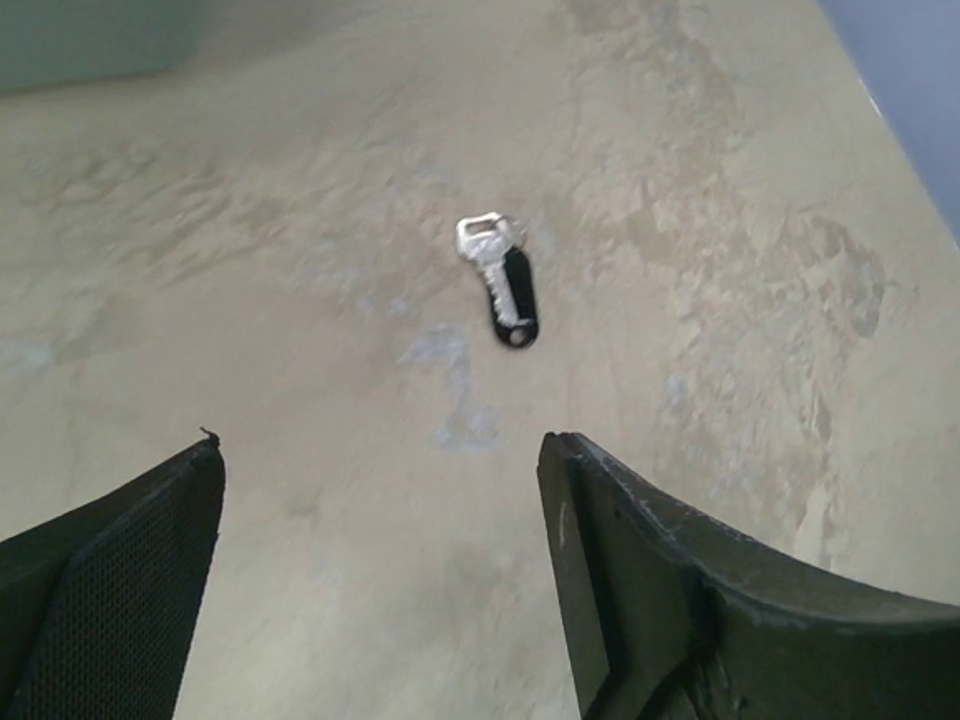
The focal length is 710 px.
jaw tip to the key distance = 20 cm.
